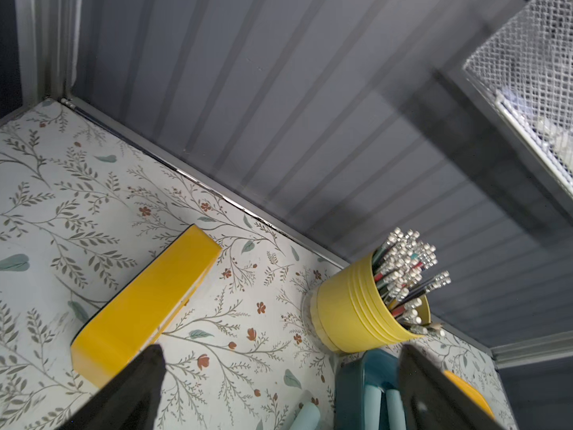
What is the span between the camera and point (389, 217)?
0.512m

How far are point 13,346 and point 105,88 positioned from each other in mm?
340

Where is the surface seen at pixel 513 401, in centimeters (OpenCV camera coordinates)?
(60.9, 46.7, 74.5)

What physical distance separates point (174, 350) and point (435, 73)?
44.7cm

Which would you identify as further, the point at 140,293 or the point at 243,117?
the point at 243,117

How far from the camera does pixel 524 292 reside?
0.612 metres

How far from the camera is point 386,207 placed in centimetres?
49.6

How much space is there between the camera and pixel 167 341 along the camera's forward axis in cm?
31.0

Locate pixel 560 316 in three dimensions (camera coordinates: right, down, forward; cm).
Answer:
(64.9, 22.4, 65.6)

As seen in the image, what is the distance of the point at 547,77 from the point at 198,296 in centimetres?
44.0

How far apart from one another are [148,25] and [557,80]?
456mm

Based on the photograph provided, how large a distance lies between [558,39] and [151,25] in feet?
1.436

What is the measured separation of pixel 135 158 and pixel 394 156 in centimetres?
40.1

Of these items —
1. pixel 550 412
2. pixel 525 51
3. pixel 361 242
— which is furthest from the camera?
pixel 550 412

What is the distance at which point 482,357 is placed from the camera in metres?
0.717

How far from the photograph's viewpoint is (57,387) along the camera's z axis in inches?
9.41

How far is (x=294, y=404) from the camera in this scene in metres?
0.363

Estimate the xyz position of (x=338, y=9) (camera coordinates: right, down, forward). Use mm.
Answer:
(59, -222, 302)

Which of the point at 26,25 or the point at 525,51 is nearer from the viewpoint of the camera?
the point at 525,51

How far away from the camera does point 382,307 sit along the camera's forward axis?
0.325 m

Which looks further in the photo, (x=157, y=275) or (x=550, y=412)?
(x=550, y=412)

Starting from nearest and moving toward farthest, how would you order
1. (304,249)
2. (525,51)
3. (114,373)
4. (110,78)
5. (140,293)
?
(114,373)
(140,293)
(525,51)
(110,78)
(304,249)

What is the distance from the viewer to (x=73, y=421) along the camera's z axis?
6.2cm
